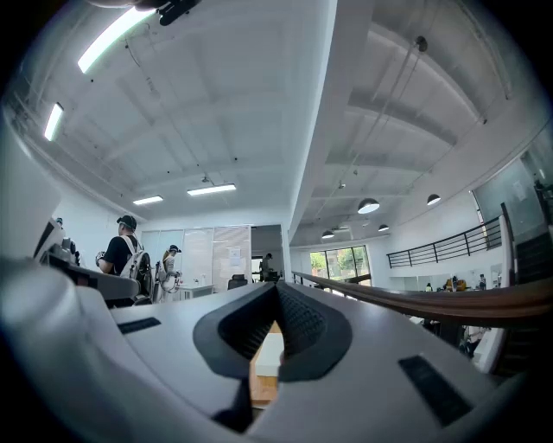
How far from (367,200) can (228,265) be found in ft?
12.362

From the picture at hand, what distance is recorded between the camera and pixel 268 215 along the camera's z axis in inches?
150.09

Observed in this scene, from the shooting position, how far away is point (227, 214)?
3.837m

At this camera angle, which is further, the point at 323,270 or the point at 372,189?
the point at 323,270

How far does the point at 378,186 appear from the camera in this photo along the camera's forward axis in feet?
13.575

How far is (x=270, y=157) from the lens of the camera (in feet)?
10.066

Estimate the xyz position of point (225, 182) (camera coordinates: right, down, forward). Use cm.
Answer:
(-150.5, -109.5, 365.5)

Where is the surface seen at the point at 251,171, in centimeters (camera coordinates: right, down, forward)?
(-65.9, -126.5, 334.3)

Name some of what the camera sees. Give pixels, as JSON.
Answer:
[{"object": "handrail", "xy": [448, 302]}, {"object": "flat box", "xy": [270, 356]}]

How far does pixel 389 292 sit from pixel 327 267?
6.952 m

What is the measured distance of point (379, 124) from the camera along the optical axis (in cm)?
208.9

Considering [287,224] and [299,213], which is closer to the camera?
[299,213]

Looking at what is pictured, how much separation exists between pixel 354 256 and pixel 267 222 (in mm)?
5989

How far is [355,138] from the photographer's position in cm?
255.3

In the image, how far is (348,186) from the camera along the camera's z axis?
13.675ft

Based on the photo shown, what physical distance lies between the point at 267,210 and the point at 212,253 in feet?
6.594

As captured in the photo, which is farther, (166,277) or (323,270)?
(323,270)

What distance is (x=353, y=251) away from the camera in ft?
22.400
